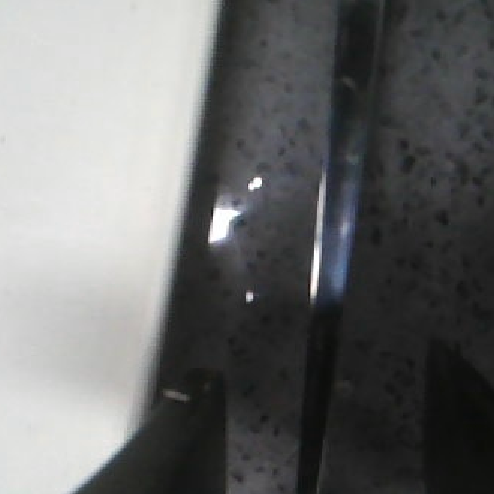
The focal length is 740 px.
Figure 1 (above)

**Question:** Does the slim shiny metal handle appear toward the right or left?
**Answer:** Right

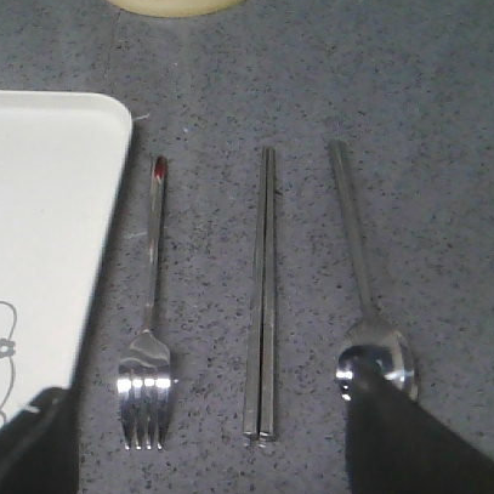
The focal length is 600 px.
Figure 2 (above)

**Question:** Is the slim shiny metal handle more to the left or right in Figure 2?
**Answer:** Left

